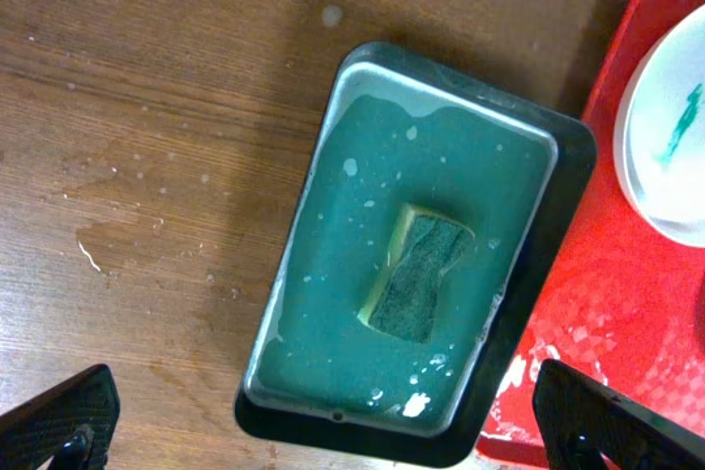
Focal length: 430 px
Question: Give me the fingertip distance to the sponge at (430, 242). Use mm.
Answer: 220 millimeters

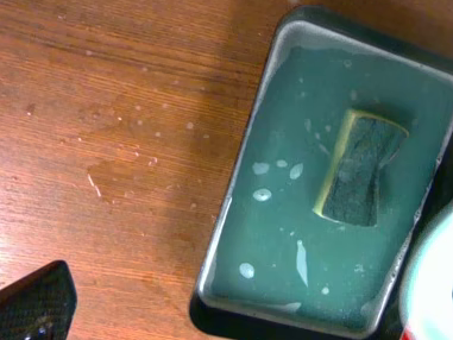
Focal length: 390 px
Question: Give me the fingertip distance to the sponge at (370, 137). Use mm.
Answer: 253 millimeters

